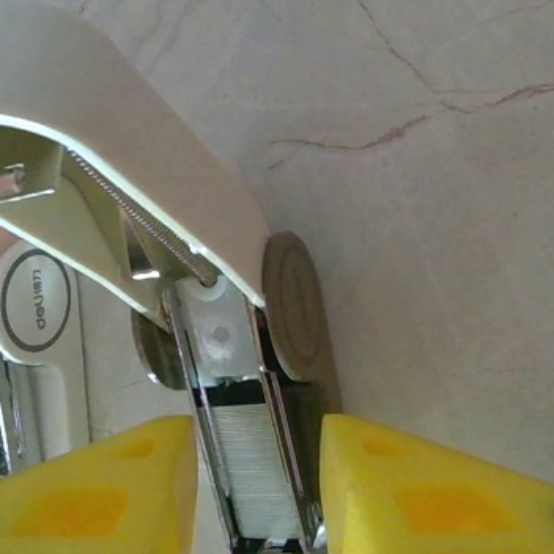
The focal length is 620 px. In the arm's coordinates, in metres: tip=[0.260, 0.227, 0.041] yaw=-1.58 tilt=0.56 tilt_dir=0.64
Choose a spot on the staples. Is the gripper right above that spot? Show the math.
Staples: at (257, 504)
Spot straight below the gripper: (281, 419)
Error right in the picture ≈ -0.006 m
Error up in the picture ≈ -0.017 m
Picture right, in the arm's axes = (cos(yaw), sin(yaw)) = (cos(-1.58), sin(-1.58)) = (-0.009, -1.000)
Picture up, in the arm's axes = (-sin(yaw), cos(yaw)) = (1.000, -0.009)
Move = error right * picture right + error up * picture up = -0.006 * (-0.009, -1.000) + (-0.017) * (1.000, -0.009) = (-0.017, 0.006) m
New position = tip + move = (0.260, 0.227) + (-0.017, 0.006) = (0.243, 0.233) m
Length of the move = sqrt((-0.017)^2 + 0.006^2) = 0.018 m
Lined up (within 0.02 m)? 0.018 < 0.02, so yes
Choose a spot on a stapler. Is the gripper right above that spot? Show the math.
Stapler: at (43, 307)
Spot straight below the gripper: (281, 419)
Error right in the picture ≈ -0.053 m
Error up in the picture ≈ 0.016 m
Picture right, in the arm's axes = (cos(yaw), sin(yaw)) = (cos(-1.58), sin(-1.58)) = (-0.009, -1.000)
Picture up, in the arm's axes = (-sin(yaw), cos(yaw)) = (1.000, -0.009)
Move = error right * picture right + error up * picture up = -0.053 * (-0.009, -1.000) + 0.016 * (1.000, -0.009) = (0.016, 0.053) m
New position = tip + move = (0.260, 0.227) + (0.016, 0.053) = (0.276, 0.280) m
Length of the move = sqrt(0.016^2 + 0.053^2) = 0.055 m
Lined up (within 0.02 m)? 0.055 >= 0.02, so no
